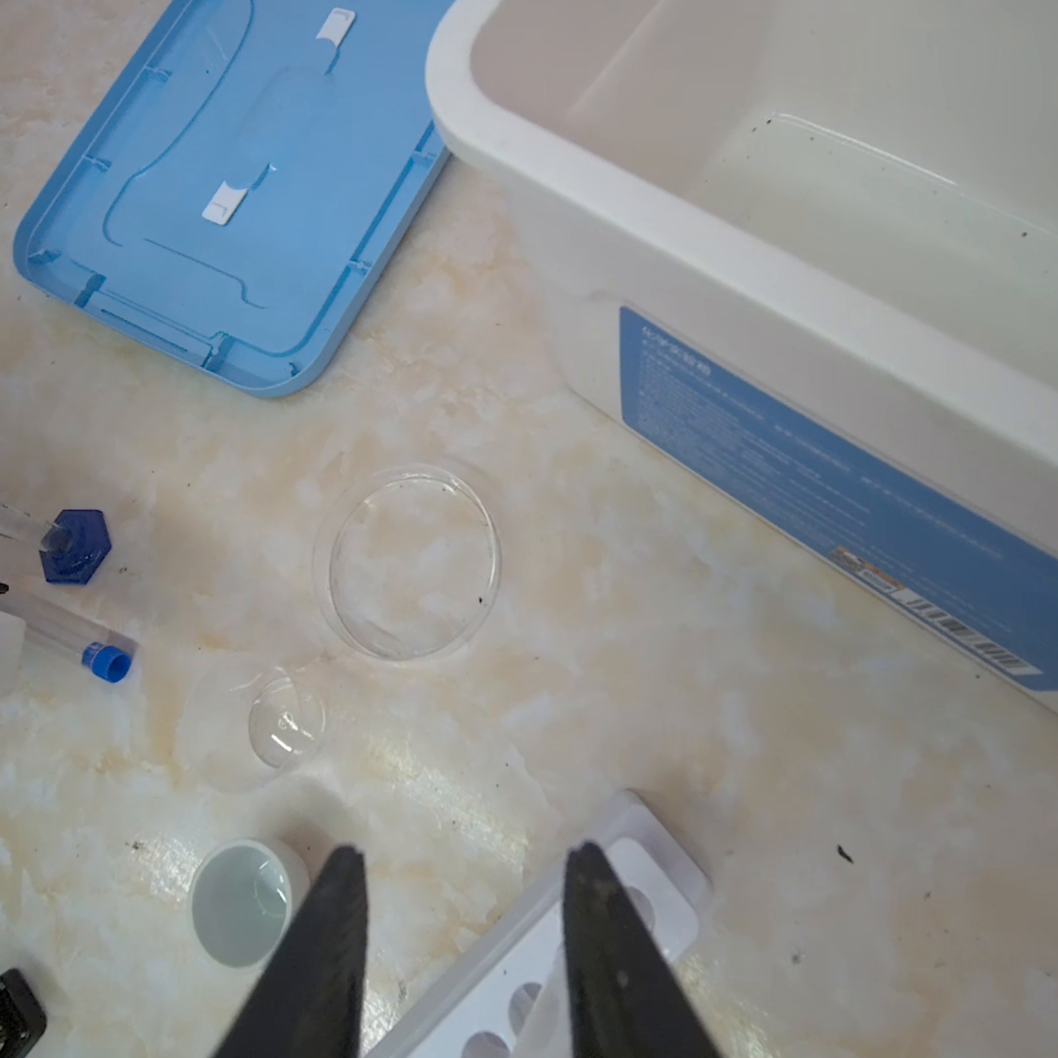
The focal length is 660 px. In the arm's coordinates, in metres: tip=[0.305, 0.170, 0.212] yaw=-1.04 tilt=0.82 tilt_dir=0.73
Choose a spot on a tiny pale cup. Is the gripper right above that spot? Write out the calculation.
Tiny pale cup: at (244, 900)
Going straight down, the gripper lands at: (551, 793)
Offset right in the picture ≈ -0.131 m
Offset up in the picture ≈ -0.039 m
Picture right, in the arm's axes = (cos(yaw), sin(yaw)) = (cos(-1.04), sin(-1.04)) = (0.506, -0.862)
Picture up, in the arm's axes = (-sin(yaw), cos(yaw)) = (0.862, 0.506)
Move = offset right × picture right + offset up × picture up = -0.131 × (0.506, -0.862) + (-0.039) × (0.862, 0.506) = (-0.100, 0.093) m
Target = tip + move = (0.305, 0.170) + (-0.100, 0.093) = (0.205, 0.263) m
Distance to move = √((-0.100)² + 0.093²) = 0.137 m
Lined up (within 0.02 m)? 0.137 ≥ 0.02, so no
